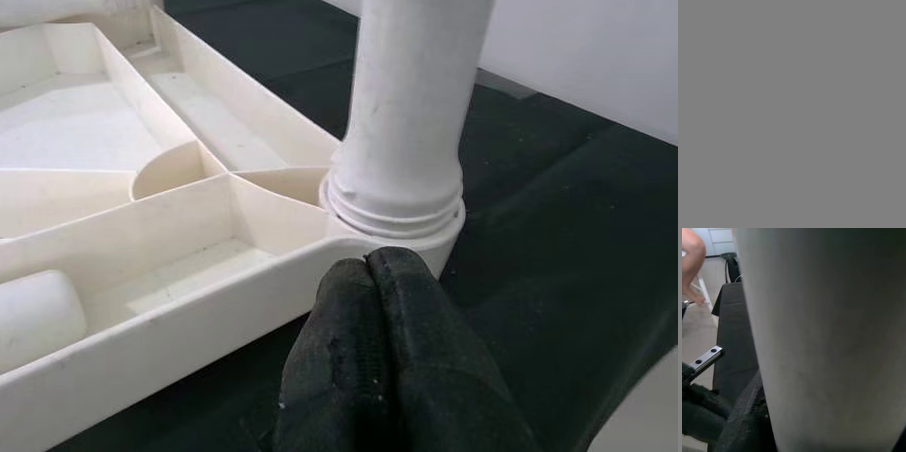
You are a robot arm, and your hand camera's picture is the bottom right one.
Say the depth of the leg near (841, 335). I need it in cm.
Roughly 4.6cm
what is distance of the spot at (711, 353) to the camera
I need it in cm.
Roughly 19.9cm
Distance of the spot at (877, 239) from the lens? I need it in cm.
Roughly 3.7cm
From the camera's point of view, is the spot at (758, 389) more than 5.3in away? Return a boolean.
False
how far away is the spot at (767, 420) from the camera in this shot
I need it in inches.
Roughly 2.4in
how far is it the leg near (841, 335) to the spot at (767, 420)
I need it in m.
Roughly 0.038m
